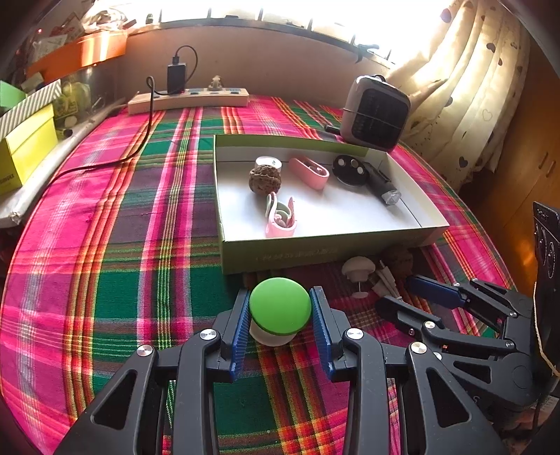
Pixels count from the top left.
Is the surface at (142, 123) nearer the camera than the surface at (433, 253) is? Return a boolean. False
Which one's further back, the surface at (406, 120) or the surface at (447, 252)? The surface at (406, 120)
If I'm looking through this camera, how far away is the surface at (209, 160)? Round it. Say it as you would aloud. Nine inches
Which is the more distant of the surface at (419, 183) and the surface at (149, 230)? The surface at (419, 183)
Based on this photo, what's the distance between the surface at (149, 230) and the surface at (209, 160)? Round it. Say it as you would aloud. Four inches
